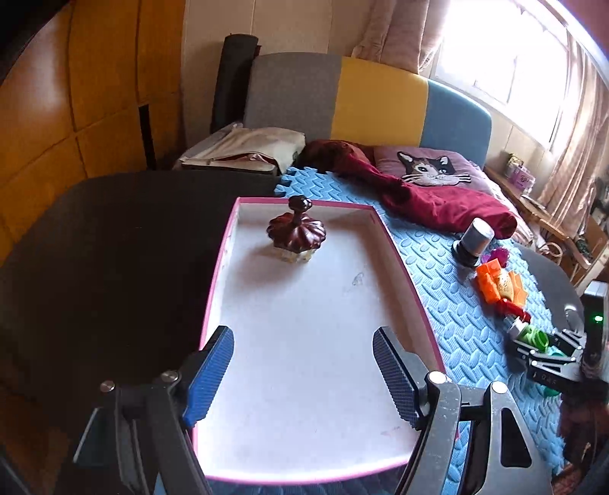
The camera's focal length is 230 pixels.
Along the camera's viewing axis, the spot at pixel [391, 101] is 71.5 cm out.
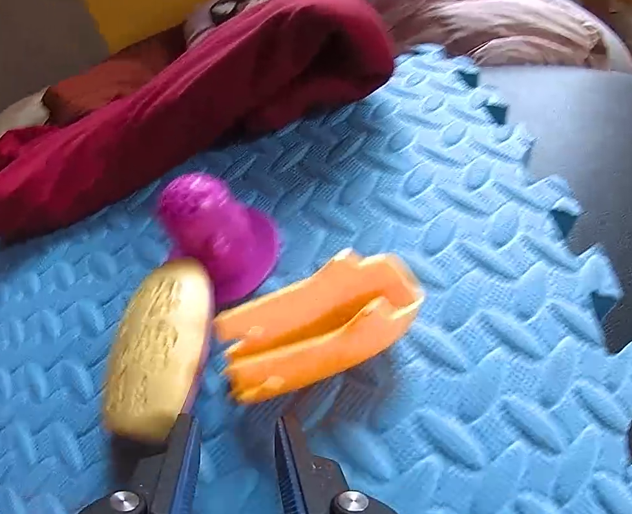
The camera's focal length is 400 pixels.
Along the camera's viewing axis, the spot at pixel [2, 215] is 21.3 cm out.
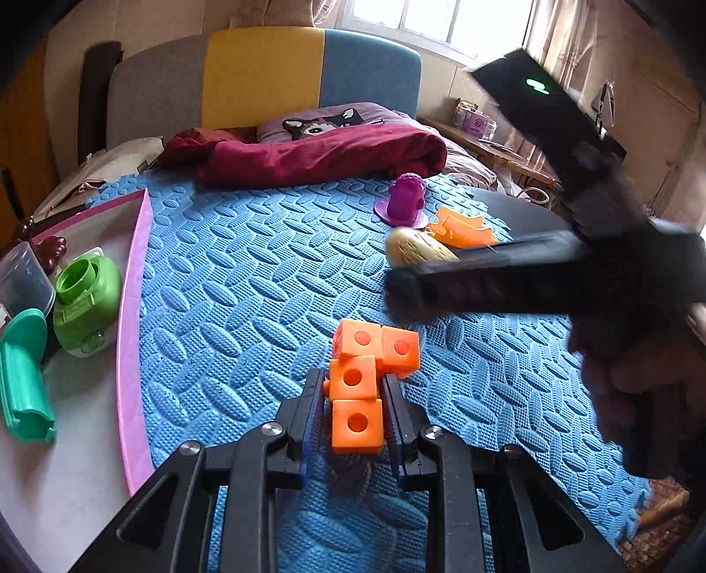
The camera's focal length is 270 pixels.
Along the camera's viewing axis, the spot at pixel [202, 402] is 10.9 cm out.
